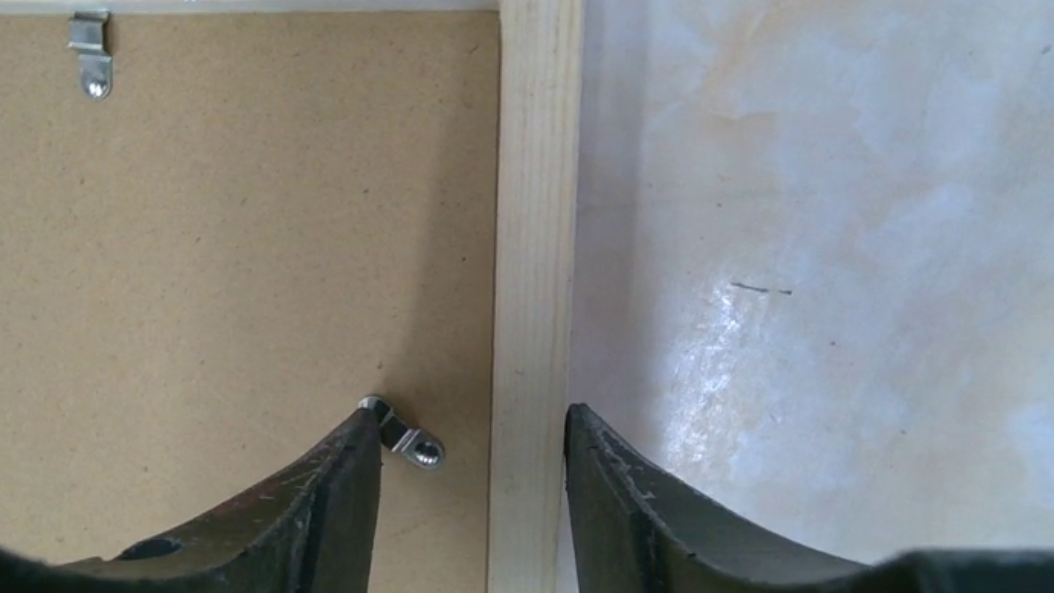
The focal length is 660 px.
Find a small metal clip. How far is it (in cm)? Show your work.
Pixel: (89, 19)
Endpoints: (87, 10), (93, 97)
Size in the image = sqrt((93 - 87)^2 + (97 - 10)^2) = 87 px
Physical size: about 1.8 cm
Distance from the camera = focal length * physical size / size in the image = 660 * 1.8 / 87 = 13.7 cm
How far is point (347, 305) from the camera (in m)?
0.15
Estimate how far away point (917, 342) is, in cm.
14.2
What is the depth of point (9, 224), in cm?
15.7
